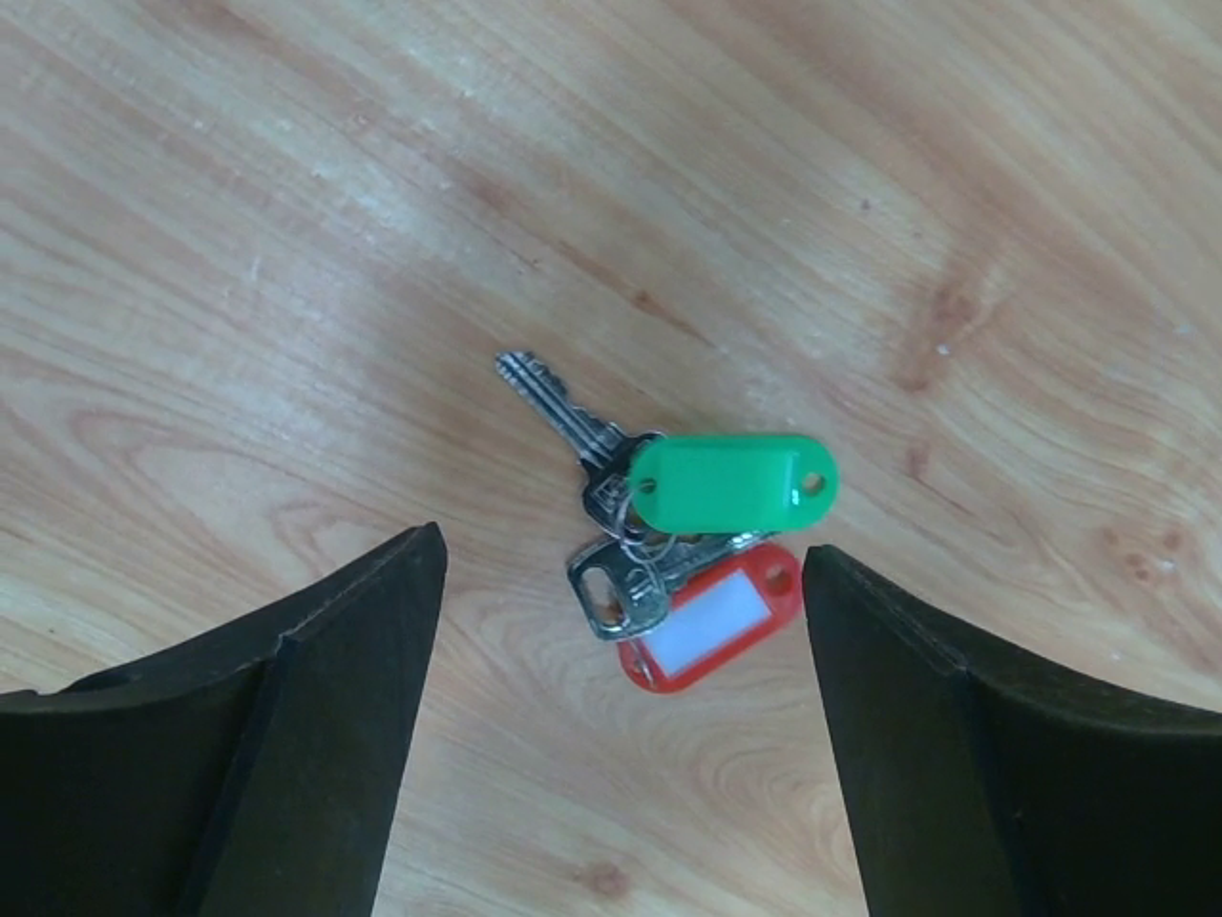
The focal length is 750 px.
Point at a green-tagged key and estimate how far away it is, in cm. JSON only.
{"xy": [697, 486], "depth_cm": 16.4}
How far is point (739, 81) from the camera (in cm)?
14.7
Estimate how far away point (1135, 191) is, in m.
0.163
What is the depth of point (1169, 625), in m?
0.201
